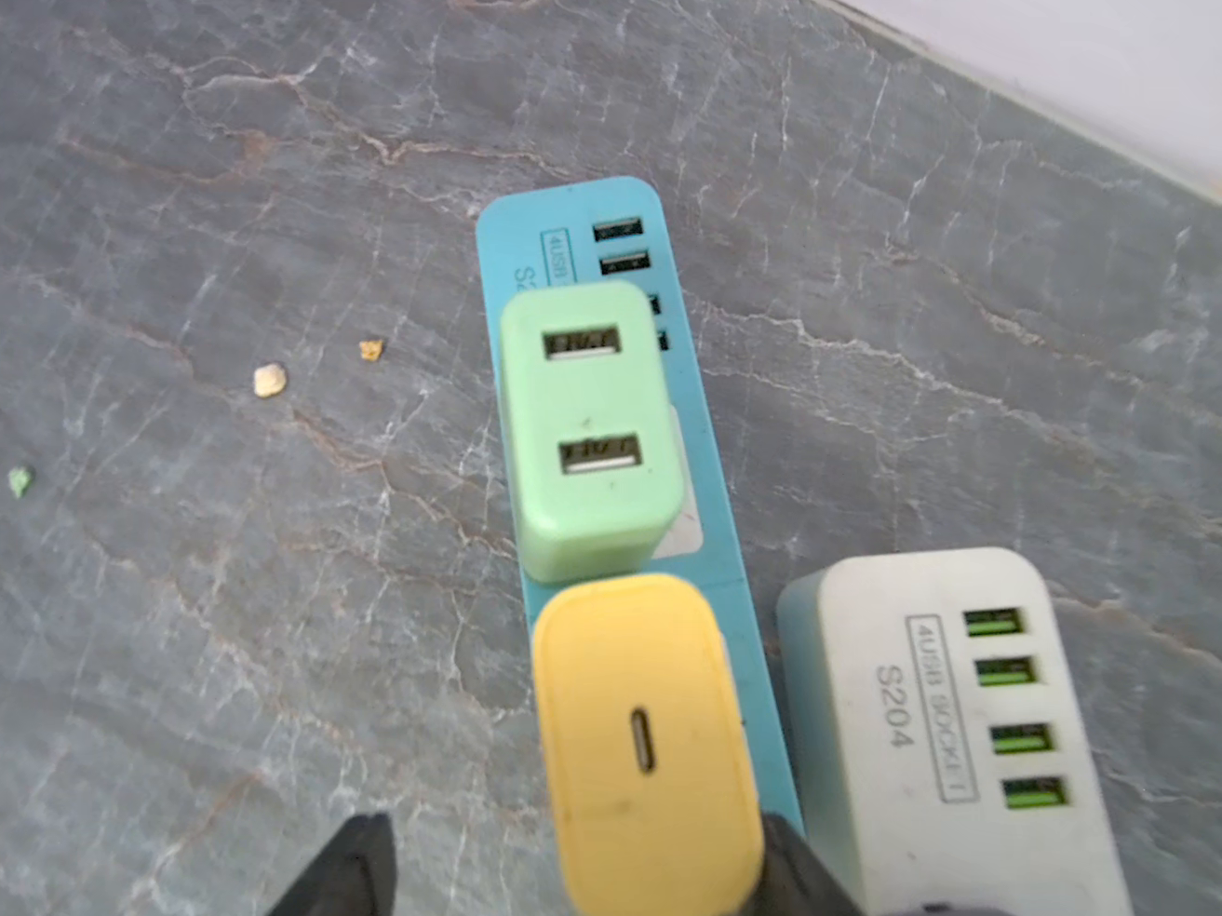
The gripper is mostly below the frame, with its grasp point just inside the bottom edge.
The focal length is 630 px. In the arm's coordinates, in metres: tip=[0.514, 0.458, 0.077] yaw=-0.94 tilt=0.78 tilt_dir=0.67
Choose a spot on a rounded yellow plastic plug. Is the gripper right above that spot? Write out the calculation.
Rounded yellow plastic plug: pixel (635, 750)
Where the gripper would land: (558, 862)
Gap right in the picture ≈ 0.010 m
Gap up in the picture ≈ 0.016 m
Picture right, in the arm's axes = (cos(yaw), sin(yaw)) = (cos(-0.94), sin(-0.94)) = (0.590, -0.808)
Picture up, in the arm's axes = (-sin(yaw), cos(yaw)) = (0.808, 0.590)
Move = gap right × picture right + gap up × picture up = 0.010 × (0.590, -0.808) + 0.016 × (0.808, 0.590) = (0.019, 0.001) m
Goal = tip + move = (0.514, 0.458) + (0.019, 0.001) = (0.533, 0.459) m
Length of the move = √(0.019² + 0.001²) = 0.019 m
Lined up (within 0.02 m)? 0.019 < 0.02, so yes
